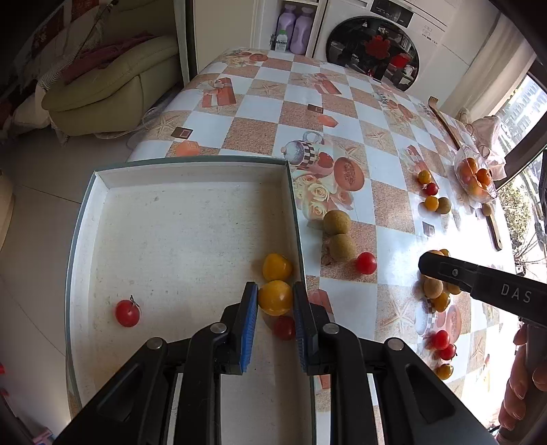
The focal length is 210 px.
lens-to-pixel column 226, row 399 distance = 0.133 meters.
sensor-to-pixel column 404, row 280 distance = 0.198 meters.
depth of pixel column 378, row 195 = 0.236 meters.
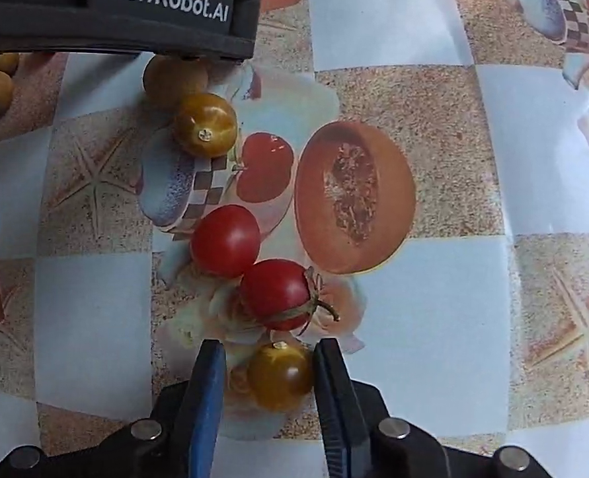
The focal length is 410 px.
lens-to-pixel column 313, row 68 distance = 0.147 meters.
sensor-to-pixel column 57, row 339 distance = 0.147 meters.
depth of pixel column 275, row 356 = 0.114 meters.
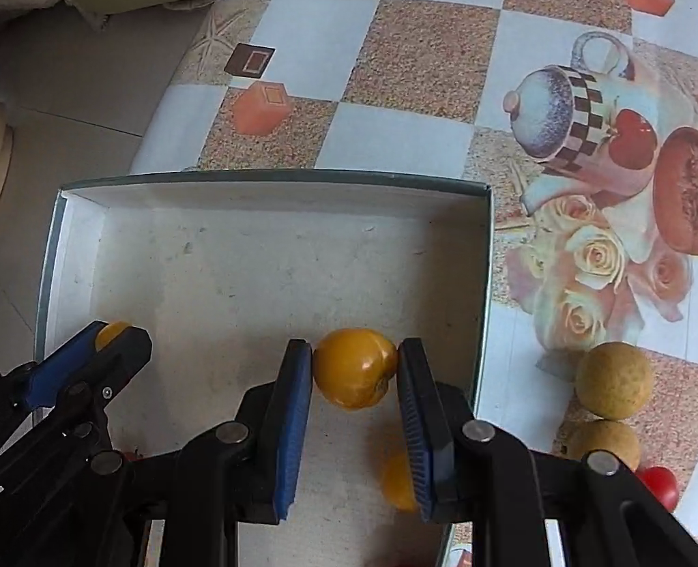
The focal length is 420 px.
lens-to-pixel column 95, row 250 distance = 0.209 meters.
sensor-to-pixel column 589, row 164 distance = 0.136 meters.
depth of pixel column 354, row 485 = 0.149 meters.
